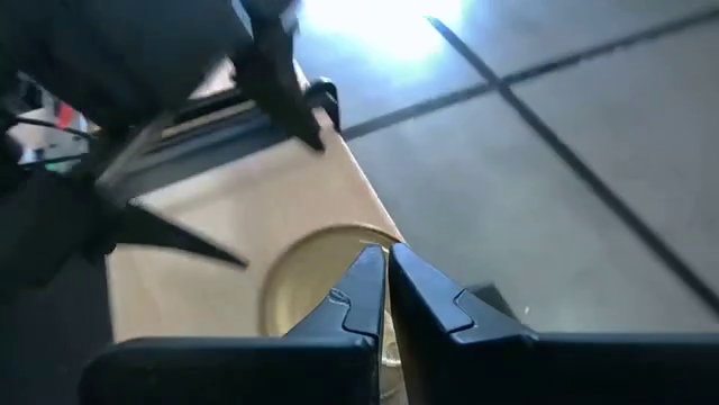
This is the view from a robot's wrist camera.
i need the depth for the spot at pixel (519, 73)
1.811m
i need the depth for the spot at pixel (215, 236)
0.271m
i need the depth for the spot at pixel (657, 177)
1.429m
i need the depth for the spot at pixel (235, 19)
0.133m
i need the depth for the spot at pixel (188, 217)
0.279m
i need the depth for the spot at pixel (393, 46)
1.951m
